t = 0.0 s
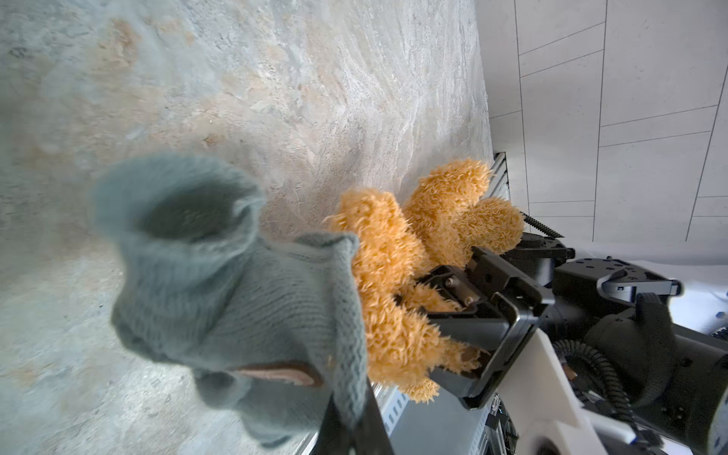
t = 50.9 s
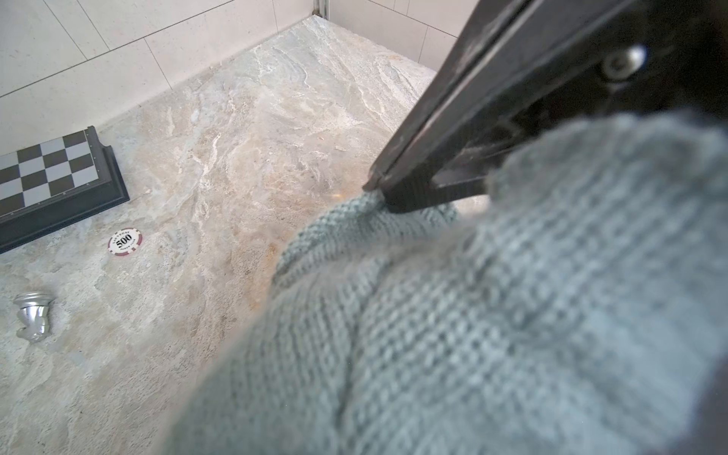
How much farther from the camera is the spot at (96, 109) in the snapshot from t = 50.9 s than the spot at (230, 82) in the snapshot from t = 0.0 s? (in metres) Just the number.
0.267
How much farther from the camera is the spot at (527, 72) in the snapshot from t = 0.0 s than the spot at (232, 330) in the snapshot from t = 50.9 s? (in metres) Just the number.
0.204
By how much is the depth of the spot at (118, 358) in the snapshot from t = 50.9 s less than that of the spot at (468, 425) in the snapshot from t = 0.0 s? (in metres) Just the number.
0.275
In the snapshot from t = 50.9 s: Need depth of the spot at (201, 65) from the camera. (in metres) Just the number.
0.551
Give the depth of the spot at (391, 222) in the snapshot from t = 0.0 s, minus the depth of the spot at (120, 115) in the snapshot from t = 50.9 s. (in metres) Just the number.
-0.319
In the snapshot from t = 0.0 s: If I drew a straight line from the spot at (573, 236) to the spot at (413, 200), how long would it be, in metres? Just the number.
0.637
